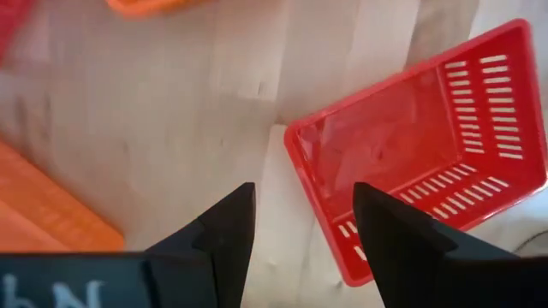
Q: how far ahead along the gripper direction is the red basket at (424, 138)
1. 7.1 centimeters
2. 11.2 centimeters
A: 2. 11.2 centimeters
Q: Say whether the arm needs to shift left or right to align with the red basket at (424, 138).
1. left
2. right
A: 2. right
